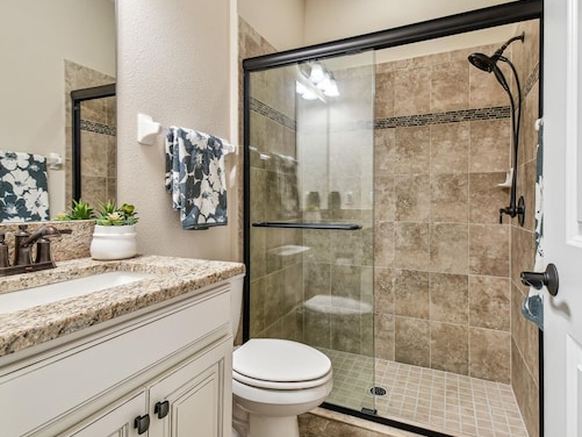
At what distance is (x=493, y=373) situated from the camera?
6.64 feet

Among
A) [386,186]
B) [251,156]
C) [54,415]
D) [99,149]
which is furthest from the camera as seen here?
[386,186]

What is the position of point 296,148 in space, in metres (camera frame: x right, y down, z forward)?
(0.04, -0.45, 2.02)

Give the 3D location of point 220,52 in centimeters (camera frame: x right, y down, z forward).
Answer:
(-39, -91, 175)

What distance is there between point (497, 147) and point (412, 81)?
72 cm

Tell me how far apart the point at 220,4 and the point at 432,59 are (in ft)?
4.65

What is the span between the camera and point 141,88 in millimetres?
1311

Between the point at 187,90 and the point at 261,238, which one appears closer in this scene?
the point at 187,90

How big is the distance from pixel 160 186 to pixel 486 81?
205 cm

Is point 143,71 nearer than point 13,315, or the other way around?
point 13,315

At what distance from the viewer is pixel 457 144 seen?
6.81ft

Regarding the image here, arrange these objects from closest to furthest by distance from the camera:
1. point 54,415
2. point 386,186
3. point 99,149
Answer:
point 54,415 → point 99,149 → point 386,186

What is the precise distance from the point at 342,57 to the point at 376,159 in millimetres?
834

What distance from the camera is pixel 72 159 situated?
45.1 inches

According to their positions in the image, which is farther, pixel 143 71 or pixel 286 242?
pixel 286 242

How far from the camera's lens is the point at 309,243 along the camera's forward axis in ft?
6.68

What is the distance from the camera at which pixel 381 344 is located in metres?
2.34

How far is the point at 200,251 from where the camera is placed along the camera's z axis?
1.63 meters

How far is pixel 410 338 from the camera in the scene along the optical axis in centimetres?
225

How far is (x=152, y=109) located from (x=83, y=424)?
1131 millimetres

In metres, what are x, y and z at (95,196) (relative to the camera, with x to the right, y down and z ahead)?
(-0.71, -0.08, 1.21)

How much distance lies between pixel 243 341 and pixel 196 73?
1.50 metres

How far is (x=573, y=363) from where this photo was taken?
22.6 inches
